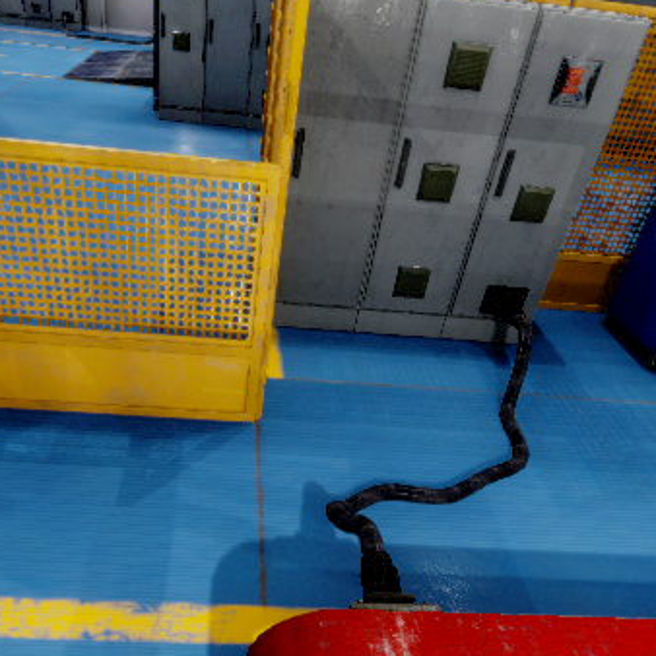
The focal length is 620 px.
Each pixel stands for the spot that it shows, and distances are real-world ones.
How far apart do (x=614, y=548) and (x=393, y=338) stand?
2.28 m

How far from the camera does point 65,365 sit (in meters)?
3.47

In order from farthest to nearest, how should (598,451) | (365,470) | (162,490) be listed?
(598,451) > (365,470) > (162,490)

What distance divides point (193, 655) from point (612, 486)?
2.70 meters

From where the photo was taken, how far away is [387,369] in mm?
4602

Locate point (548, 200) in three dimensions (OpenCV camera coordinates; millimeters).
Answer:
(1487, -812, 4687)

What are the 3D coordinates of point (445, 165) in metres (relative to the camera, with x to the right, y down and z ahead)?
(0.75, -1.02, 4.50)

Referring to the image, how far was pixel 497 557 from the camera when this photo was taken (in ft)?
10.1

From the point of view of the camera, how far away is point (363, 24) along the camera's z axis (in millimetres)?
4070

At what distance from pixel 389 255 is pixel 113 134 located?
621cm

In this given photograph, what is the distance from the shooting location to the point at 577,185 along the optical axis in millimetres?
4693

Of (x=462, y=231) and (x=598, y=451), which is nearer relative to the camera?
(x=598, y=451)

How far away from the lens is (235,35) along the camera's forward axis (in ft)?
33.3

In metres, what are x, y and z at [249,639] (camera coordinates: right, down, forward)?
(-0.33, 1.32, 2.42)

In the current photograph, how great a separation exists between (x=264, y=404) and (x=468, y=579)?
5.49ft

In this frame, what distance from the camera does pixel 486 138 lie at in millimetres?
4467

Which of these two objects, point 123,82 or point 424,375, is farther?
point 123,82

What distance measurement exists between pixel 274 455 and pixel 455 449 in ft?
3.75

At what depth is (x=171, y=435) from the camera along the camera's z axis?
354cm

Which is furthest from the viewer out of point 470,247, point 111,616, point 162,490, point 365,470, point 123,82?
point 123,82

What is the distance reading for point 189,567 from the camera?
8.85 feet

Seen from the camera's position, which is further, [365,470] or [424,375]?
[424,375]

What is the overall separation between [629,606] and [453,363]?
7.25 feet
